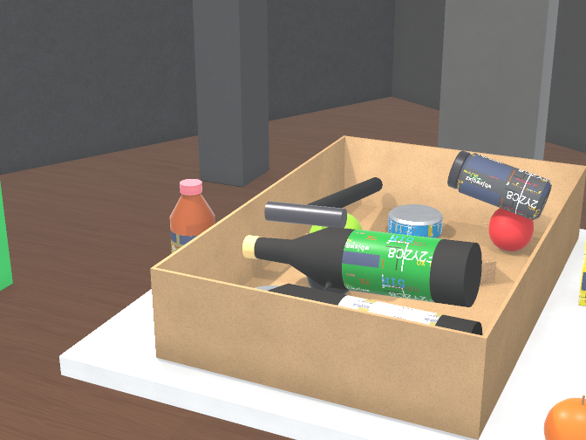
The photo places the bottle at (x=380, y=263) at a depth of 1.12 metres.
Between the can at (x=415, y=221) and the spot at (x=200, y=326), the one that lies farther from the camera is the can at (x=415, y=221).
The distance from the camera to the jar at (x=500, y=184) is 1.38 metres.
